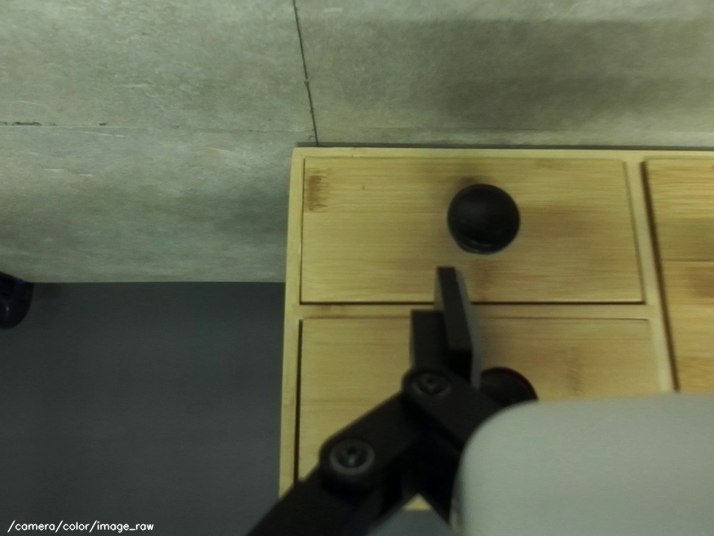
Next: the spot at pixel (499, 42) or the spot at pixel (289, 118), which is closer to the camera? The spot at pixel (499, 42).
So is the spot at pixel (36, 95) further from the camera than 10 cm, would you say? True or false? True.
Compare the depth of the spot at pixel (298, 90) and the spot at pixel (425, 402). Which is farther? The spot at pixel (298, 90).
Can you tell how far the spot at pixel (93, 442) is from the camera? 54.2 cm.
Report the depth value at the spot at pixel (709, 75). 20.4 cm.
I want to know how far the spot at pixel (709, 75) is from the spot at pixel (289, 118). 17.1 cm.
